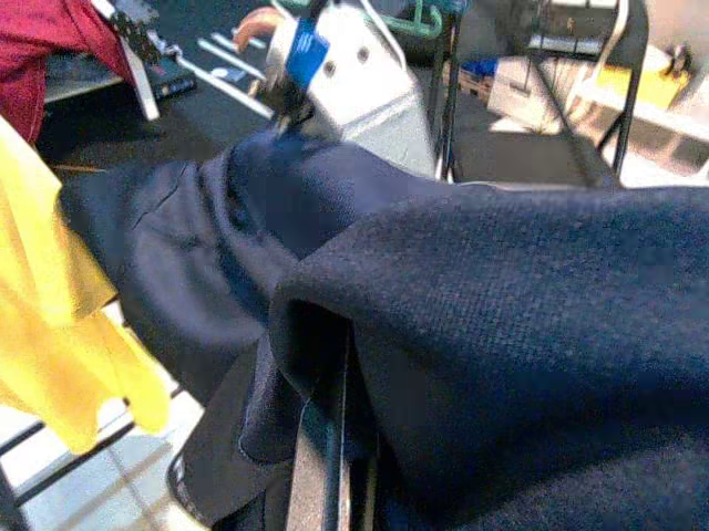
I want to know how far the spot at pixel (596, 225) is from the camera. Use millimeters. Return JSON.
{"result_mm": 58}
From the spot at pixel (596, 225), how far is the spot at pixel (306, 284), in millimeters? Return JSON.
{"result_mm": 43}
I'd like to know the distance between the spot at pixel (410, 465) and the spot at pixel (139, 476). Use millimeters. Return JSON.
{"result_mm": 991}
